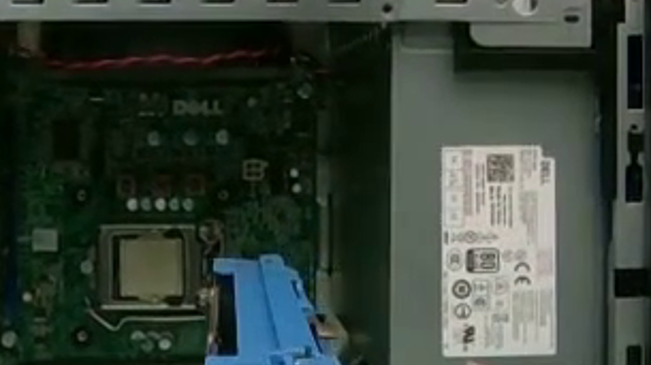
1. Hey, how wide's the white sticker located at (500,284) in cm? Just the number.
4.1
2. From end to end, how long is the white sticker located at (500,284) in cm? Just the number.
7.7
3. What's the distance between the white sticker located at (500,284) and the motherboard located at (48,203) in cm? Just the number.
23.7
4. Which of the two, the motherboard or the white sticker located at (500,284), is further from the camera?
motherboard
